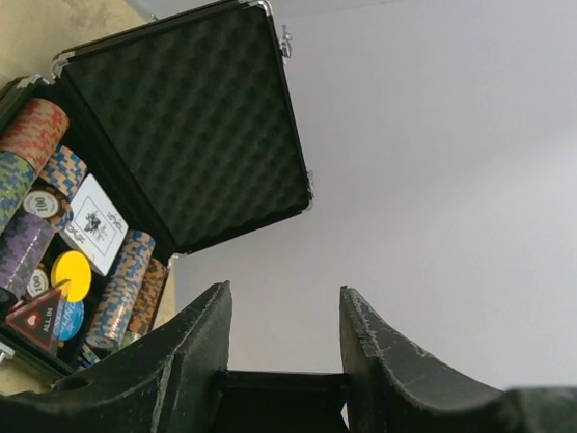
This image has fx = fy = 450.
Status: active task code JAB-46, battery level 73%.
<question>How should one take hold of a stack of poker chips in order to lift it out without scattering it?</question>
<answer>The stack should be gripped gently yet firmly with even pressure at both ends so that the chips remain together.</answer>
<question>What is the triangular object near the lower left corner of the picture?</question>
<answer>An "ALL IN" marker</answer>
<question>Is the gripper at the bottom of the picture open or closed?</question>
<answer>The gripper is open, with a clear gap between its two fingers.</answer>
<question>Which has the larger depth value, the round chip at (44, 204) or the spot at pixel (212, 199)?</question>
<answer>spot at pixel (212, 199)</answer>
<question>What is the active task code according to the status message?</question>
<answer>JAB-46</answer>
